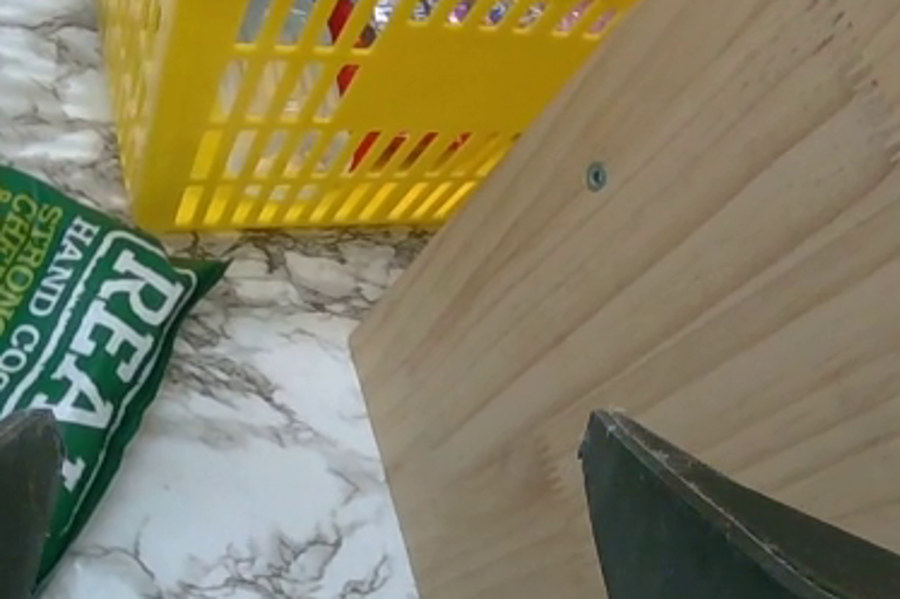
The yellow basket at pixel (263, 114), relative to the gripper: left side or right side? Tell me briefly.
Left, as far as I can tell.
